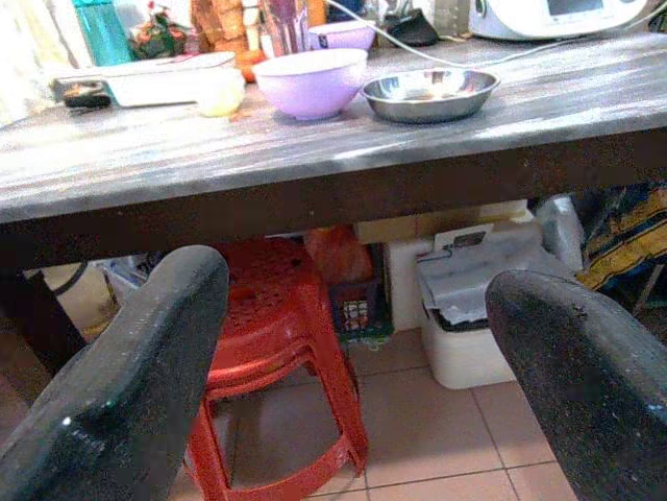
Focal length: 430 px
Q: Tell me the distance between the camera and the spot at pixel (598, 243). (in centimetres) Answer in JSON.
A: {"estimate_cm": 98.3}
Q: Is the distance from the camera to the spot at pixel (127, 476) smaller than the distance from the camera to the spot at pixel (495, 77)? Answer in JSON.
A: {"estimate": true}
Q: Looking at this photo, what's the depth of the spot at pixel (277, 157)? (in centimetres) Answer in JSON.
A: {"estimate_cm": 42.8}
